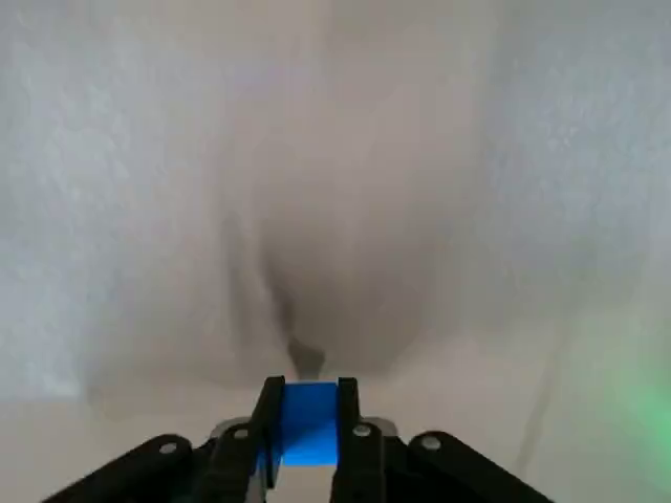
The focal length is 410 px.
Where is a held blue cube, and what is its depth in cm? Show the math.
Location: (309, 419)
Edges: (308, 383), (308, 465)
Apparent span = 465 − 383 = 82 px
Actual span ≈ 2.6 cm
Distance = focal length × actual span / apparent span = 410 × 2.6 / 82 = 13.0 cm
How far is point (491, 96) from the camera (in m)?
0.13
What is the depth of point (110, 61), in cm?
11.6
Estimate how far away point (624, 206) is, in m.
0.15
